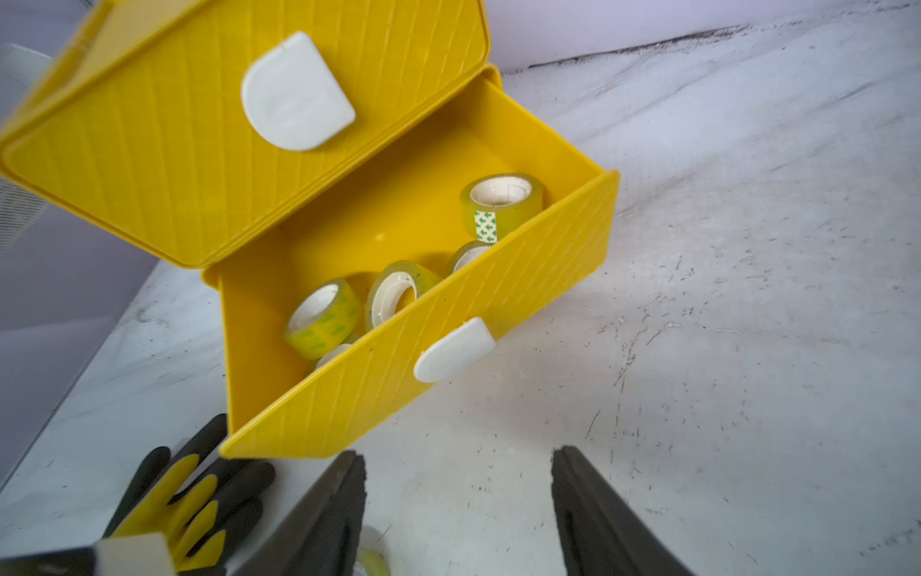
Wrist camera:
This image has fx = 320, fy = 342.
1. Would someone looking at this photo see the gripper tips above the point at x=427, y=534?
Yes.
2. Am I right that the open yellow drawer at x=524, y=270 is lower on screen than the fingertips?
No.
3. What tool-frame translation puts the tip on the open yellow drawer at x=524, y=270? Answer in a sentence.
In the end effector's own frame, reaching the open yellow drawer takes a move of 28 mm to the right, 30 mm up and 63 mm forward.
